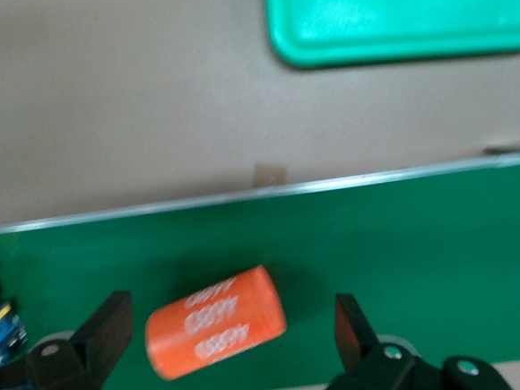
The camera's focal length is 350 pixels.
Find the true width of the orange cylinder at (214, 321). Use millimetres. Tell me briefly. Edge to edge, the orange cylinder at (214, 321) spans 42 millimetres.
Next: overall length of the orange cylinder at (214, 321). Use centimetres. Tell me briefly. The true length of the orange cylinder at (214, 321), not its pixel size, is 8.4 centimetres.
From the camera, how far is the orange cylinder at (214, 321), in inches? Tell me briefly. From the viewpoint of this photo, the orange cylinder at (214, 321) is 8.0 inches away.
